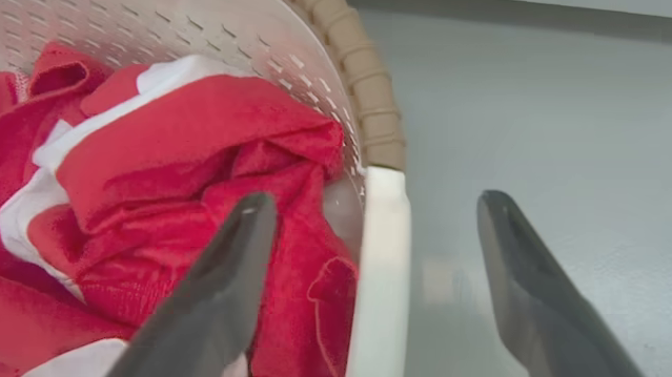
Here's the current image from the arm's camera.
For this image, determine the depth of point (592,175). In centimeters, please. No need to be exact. 23 centimeters
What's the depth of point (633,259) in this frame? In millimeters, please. 219 millimeters
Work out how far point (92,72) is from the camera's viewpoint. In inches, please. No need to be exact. 8 inches
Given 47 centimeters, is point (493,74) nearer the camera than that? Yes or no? yes
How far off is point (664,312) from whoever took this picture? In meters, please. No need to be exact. 0.21 meters
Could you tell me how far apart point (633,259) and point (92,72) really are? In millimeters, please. 232 millimeters
